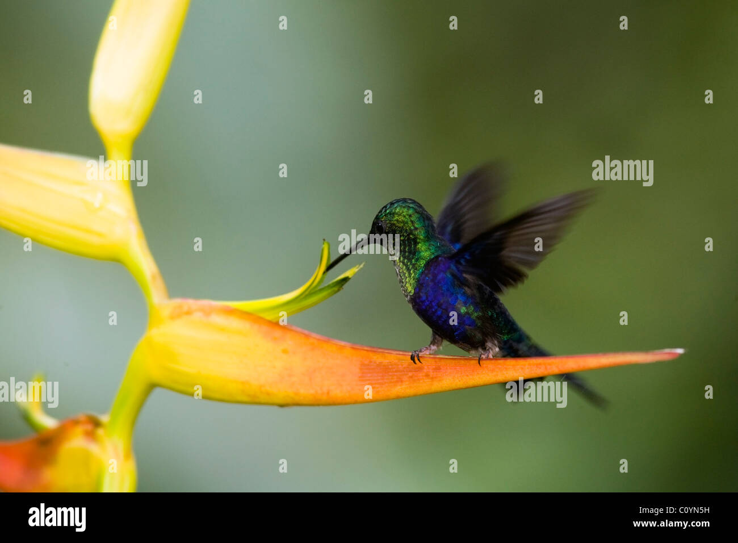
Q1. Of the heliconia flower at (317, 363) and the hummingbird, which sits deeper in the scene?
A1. hummingbird

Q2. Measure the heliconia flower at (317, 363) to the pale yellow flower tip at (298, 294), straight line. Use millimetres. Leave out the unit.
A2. 20

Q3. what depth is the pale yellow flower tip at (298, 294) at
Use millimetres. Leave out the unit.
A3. 300

